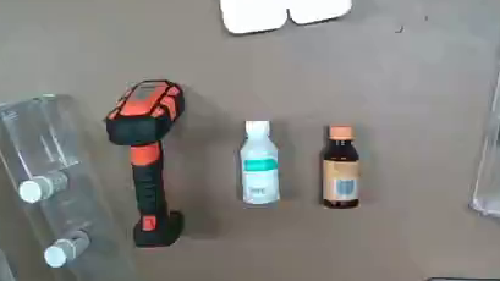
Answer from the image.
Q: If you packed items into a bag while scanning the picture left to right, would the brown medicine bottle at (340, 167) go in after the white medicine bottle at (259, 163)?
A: yes
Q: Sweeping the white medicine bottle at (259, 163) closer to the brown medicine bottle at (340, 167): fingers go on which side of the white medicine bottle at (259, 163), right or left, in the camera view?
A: left
